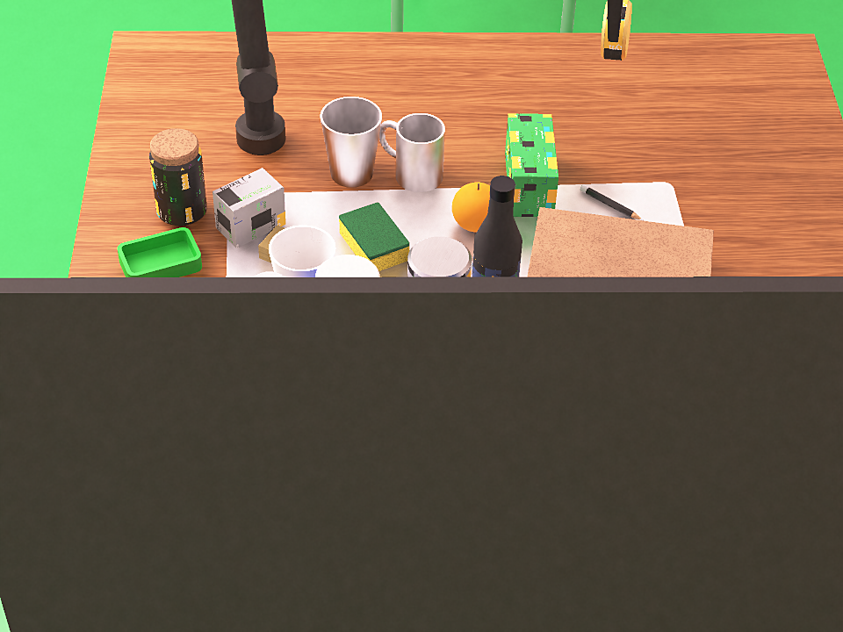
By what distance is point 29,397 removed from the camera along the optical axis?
1.520m

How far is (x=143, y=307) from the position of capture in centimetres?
143.7

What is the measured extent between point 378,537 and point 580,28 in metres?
2.339

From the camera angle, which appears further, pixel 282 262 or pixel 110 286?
pixel 282 262

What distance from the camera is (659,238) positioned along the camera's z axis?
2.104 m

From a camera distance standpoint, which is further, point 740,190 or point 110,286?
point 740,190

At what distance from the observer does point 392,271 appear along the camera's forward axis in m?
2.128

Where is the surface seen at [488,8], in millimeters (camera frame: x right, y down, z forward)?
(163, -747, 3851)

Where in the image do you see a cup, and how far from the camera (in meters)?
[351,139], 2.167 meters

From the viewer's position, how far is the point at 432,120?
2.225 m

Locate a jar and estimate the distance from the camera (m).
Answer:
(177,176), 2.111 m

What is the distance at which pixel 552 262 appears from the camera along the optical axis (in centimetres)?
206.6

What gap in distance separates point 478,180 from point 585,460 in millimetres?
740

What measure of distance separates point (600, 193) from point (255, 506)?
80.9 cm

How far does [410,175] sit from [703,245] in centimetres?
42.1

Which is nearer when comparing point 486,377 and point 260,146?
point 486,377

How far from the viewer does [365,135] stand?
7.116 feet

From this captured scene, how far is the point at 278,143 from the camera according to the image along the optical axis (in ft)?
7.499

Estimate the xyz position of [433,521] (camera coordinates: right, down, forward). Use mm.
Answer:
(13, 218, 1679)
